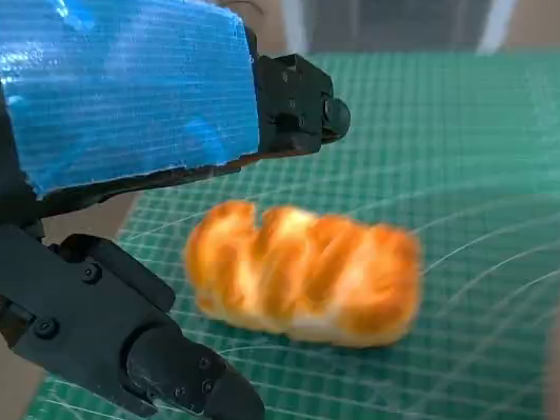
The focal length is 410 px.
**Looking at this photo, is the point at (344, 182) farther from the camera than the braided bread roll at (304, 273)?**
Yes

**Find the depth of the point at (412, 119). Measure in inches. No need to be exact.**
~12 in

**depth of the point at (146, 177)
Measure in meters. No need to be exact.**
~0.07 m

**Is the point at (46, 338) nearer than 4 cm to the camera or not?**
No

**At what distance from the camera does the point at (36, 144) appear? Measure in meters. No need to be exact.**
~0.05 m

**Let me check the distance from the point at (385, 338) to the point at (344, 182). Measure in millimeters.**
~114 mm

